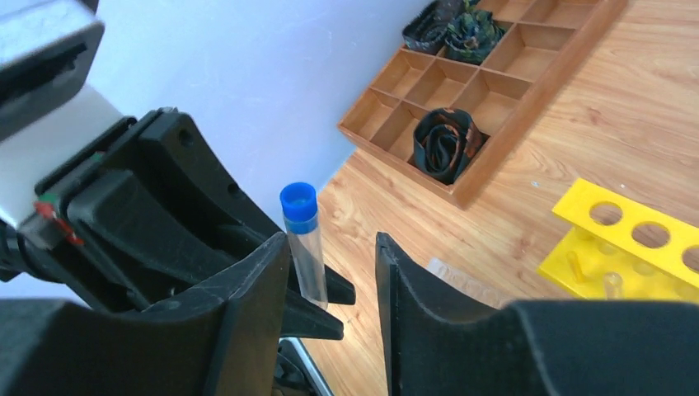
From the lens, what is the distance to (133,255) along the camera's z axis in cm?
12.6

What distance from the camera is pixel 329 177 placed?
68.9 centimetres

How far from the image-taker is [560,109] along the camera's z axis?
444 mm

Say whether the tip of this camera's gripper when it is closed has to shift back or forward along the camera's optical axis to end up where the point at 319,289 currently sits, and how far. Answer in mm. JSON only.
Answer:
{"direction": "forward", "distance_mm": 19}

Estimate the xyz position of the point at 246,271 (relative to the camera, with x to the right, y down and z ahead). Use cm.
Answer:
(-2.8, 2.1, 9.9)

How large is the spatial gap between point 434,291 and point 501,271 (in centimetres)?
35.2

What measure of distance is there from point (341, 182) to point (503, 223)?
27.4 cm

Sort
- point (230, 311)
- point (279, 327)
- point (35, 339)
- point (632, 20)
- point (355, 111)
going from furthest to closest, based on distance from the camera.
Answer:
point (355, 111)
point (632, 20)
point (279, 327)
point (230, 311)
point (35, 339)

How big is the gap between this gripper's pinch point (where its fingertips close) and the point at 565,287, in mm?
306

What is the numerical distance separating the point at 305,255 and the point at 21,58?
0.346 ft

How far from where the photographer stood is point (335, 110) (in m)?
0.624

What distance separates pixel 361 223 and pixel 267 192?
0.638ft

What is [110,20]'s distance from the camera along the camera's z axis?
1.322ft

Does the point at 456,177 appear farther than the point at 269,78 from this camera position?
No

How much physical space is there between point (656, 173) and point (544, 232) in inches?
4.68

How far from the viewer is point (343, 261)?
0.526 metres

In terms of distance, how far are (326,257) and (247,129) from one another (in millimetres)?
235

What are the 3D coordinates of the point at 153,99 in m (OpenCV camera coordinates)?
(-0.255, -0.127, 0.466)

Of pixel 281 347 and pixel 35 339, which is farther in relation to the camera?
pixel 281 347

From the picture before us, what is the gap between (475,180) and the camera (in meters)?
0.438

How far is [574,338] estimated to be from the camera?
0.104ft

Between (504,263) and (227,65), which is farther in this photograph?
(227,65)

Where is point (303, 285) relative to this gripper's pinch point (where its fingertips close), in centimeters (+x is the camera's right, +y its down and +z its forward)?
(-1.4, 2.3, 1.7)

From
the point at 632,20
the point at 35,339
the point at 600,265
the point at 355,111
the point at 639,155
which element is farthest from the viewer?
the point at 355,111

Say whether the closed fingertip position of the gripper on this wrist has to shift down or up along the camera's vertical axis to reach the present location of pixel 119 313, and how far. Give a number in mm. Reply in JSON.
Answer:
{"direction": "down", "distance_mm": 31}

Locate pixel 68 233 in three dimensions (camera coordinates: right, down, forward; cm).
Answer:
(-10.0, 1.3, 12.7)

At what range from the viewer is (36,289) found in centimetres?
49.7
